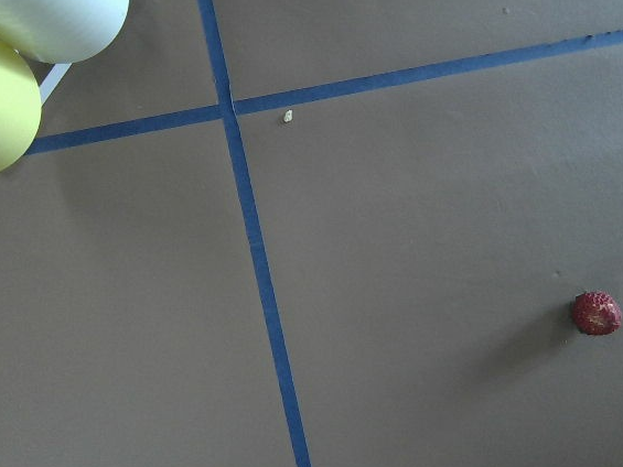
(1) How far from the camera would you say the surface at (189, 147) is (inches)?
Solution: roughly 13.5in
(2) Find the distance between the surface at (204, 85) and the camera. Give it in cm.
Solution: roughly 34.2cm
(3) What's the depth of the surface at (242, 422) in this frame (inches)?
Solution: roughly 13.8in
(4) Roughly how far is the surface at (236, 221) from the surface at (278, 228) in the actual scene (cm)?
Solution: roughly 2.9cm
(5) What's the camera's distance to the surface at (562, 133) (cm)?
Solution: roughly 36.5cm
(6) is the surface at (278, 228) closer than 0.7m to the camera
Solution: yes
